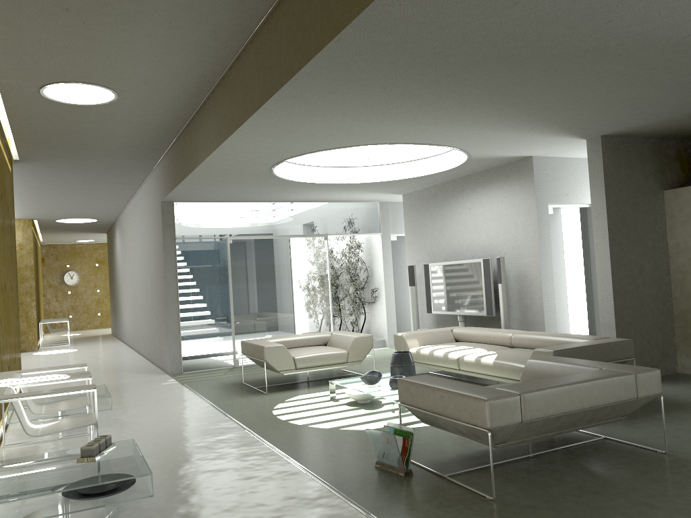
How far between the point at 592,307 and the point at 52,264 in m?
20.1

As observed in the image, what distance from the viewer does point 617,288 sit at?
6.51 m

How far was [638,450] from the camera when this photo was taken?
412 cm

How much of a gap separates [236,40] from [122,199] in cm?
878

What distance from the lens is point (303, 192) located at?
936 centimetres

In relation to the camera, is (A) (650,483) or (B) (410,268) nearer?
(A) (650,483)

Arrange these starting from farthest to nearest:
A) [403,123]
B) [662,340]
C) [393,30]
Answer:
[662,340], [403,123], [393,30]

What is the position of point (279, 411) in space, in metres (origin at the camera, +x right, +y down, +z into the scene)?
(-0.68, 1.56, 6.10)

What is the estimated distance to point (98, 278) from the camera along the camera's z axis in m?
22.9

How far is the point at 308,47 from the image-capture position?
3.82 metres

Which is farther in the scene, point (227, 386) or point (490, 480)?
point (227, 386)

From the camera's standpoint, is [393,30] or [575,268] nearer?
[393,30]

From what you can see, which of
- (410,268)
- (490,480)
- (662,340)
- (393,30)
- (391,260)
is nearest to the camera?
(393,30)

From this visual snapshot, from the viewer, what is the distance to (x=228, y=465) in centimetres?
439

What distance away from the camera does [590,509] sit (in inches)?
126

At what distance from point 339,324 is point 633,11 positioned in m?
10.0

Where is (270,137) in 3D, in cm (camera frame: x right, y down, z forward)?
(-71, -116, 570)

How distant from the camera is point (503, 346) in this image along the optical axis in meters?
6.92

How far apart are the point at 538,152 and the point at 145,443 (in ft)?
17.8

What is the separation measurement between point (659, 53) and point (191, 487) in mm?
4277

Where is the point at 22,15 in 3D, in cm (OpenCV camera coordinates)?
(-227, -171, 421)

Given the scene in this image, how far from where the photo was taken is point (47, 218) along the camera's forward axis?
15009mm

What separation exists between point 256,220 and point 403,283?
10.4ft
